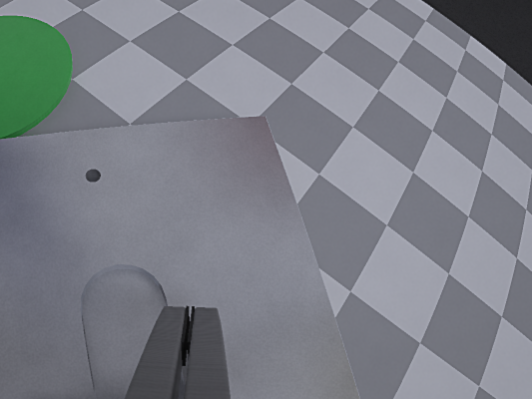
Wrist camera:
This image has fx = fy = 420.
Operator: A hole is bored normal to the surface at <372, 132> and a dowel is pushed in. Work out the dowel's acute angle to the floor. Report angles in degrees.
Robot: 90°
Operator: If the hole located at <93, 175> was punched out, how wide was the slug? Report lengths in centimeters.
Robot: 0.6 cm
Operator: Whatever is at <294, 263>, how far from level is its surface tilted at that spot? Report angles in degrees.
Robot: 0°
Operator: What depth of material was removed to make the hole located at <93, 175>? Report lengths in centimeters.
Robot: 0.7 cm
